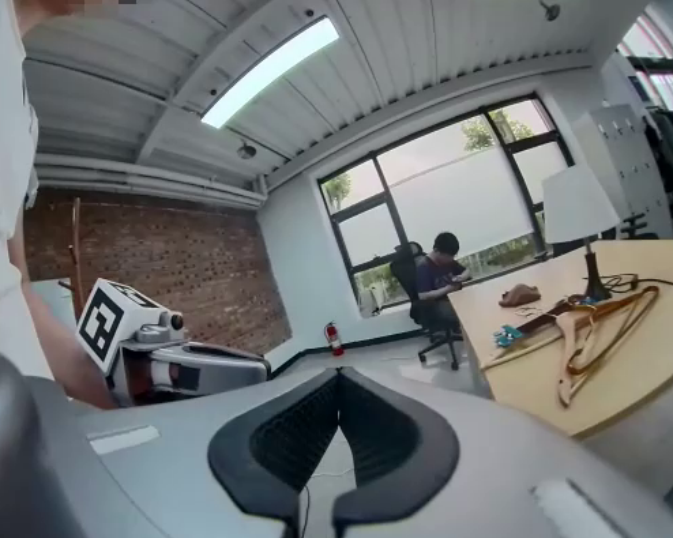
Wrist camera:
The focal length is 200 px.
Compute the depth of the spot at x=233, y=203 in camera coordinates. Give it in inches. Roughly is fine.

~108 in

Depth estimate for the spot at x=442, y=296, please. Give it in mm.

~1549 mm

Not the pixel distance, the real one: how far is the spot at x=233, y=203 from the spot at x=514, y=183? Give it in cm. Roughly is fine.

~380 cm

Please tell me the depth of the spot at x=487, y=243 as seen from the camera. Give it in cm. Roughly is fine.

~222 cm

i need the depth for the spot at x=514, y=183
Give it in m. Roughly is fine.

~1.99 m

